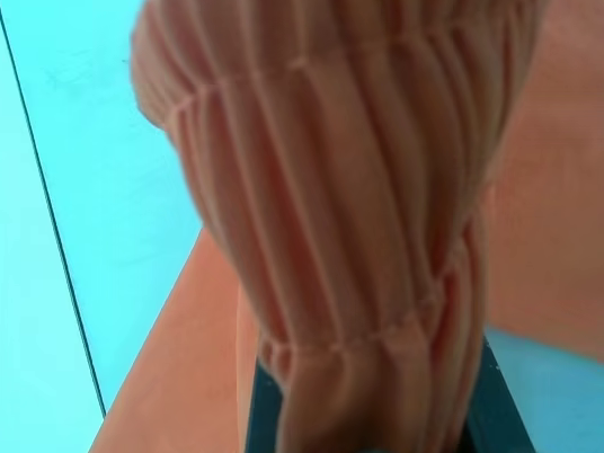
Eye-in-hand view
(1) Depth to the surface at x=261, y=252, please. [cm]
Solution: ~6.1 cm
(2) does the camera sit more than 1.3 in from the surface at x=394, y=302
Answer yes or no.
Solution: yes
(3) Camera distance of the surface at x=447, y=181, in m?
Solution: ~0.063 m
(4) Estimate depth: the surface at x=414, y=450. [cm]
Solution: ~6.5 cm
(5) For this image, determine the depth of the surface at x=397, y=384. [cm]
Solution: ~6.3 cm
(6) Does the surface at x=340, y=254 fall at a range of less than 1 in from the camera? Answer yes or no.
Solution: no
